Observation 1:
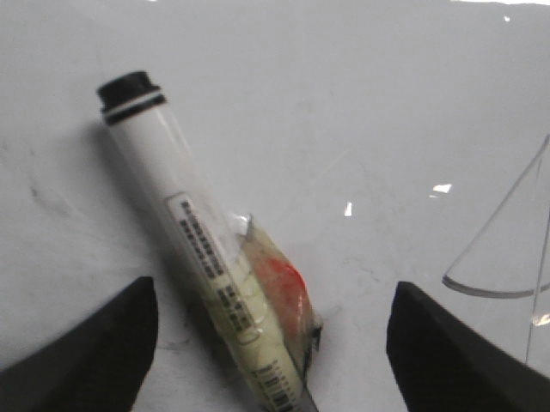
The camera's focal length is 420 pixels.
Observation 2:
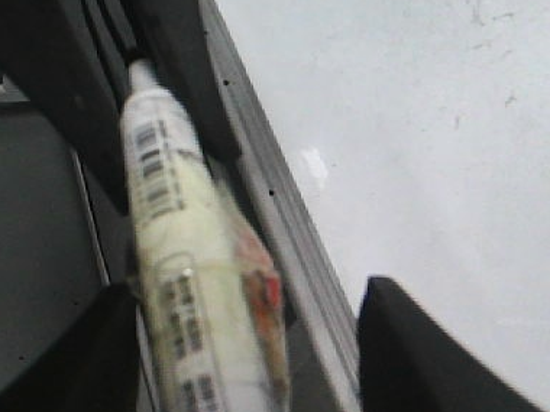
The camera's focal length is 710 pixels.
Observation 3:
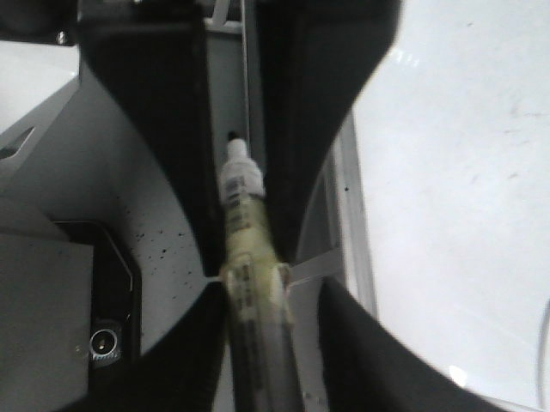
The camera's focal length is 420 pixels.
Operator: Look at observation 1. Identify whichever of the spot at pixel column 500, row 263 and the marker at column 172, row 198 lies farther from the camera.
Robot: the spot at pixel column 500, row 263
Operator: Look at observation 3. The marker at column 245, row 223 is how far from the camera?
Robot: 4.4 in
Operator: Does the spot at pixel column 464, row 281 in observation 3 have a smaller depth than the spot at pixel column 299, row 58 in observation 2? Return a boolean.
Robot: true
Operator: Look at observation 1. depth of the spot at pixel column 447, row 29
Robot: 6.6 in
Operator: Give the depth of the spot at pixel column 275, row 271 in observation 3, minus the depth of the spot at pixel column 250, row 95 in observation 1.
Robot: -1.4 in
